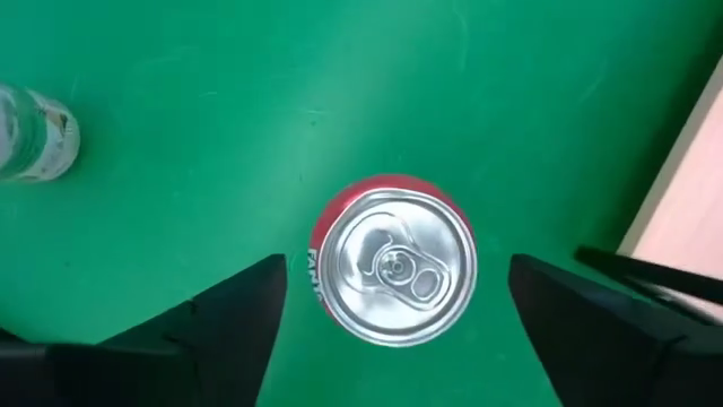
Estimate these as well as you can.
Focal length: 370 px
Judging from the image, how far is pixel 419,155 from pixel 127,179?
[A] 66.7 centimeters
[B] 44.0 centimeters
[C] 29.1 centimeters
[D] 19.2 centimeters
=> [D] 19.2 centimeters
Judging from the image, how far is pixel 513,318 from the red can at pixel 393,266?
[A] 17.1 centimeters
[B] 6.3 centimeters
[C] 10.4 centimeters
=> [A] 17.1 centimeters
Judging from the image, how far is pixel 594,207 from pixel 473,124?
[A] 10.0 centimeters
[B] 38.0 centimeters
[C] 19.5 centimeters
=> [A] 10.0 centimeters
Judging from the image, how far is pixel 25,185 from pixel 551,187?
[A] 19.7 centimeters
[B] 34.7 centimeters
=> [B] 34.7 centimeters
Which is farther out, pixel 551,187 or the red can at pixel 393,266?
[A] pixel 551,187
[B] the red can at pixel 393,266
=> [A] pixel 551,187
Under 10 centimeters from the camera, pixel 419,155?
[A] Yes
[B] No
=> [B] No
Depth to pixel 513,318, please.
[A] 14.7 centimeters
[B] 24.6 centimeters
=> [B] 24.6 centimeters
